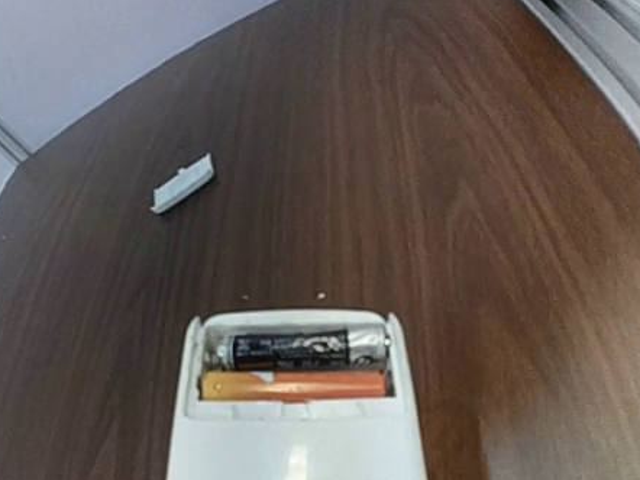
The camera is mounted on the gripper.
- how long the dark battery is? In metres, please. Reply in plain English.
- It comes to about 0.043 m.
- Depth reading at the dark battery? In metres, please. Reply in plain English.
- About 0.115 m.
